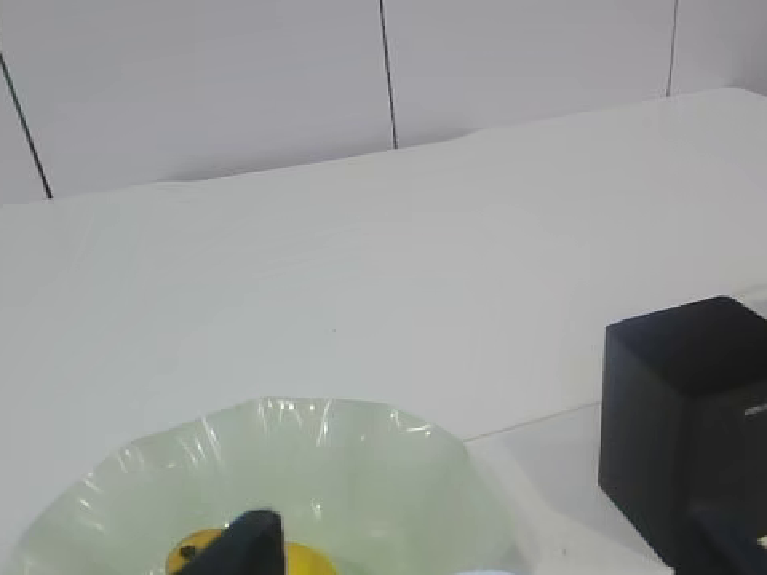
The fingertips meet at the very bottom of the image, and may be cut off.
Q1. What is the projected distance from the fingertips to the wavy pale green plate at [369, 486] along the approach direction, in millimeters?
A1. About 265 millimeters along the axis.

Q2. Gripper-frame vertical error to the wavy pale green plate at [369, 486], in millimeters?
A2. You'd move 141 millimeters down.

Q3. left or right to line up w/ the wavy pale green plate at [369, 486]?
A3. Left, judging by the image.

